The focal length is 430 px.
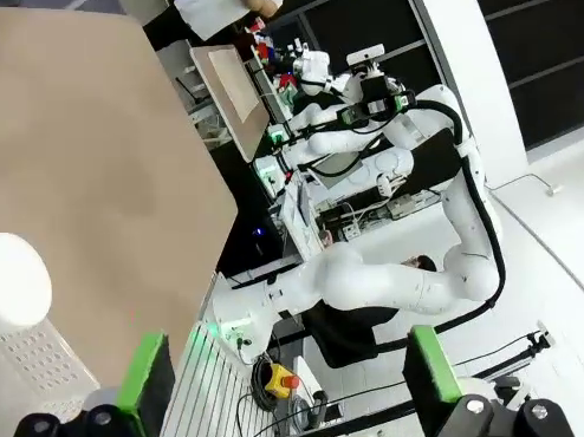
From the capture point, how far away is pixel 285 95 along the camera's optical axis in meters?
4.42

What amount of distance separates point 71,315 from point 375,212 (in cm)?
501.5

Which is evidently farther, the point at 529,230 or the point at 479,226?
the point at 529,230

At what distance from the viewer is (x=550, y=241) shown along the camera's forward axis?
3.53m

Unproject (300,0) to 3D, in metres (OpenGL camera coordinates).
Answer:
(0.106, 2.583, -4.623)

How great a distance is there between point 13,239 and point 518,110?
5.61 m

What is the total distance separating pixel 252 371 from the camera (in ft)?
3.66

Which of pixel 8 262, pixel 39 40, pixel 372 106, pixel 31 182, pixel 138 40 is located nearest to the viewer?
pixel 8 262

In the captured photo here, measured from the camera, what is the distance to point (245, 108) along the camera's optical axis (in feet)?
7.82

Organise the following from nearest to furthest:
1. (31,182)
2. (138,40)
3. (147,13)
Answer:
(31,182) < (138,40) < (147,13)

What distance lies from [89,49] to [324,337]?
2420 millimetres

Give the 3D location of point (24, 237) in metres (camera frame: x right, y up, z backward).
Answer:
(-0.294, -0.021, -0.406)

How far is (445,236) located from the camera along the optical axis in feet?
14.37

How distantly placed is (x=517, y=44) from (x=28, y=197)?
17.859ft

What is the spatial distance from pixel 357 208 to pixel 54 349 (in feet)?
16.09

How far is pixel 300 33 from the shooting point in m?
4.80

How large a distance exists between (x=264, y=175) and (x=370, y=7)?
3.56m

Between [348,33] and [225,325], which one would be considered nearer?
[225,325]

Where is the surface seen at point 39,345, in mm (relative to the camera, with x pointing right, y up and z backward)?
(-214, -107, -308)

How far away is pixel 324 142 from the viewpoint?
201.5 centimetres

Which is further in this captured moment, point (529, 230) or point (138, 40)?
point (529, 230)

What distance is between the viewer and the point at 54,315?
0.41m

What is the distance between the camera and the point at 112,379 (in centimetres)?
45.1
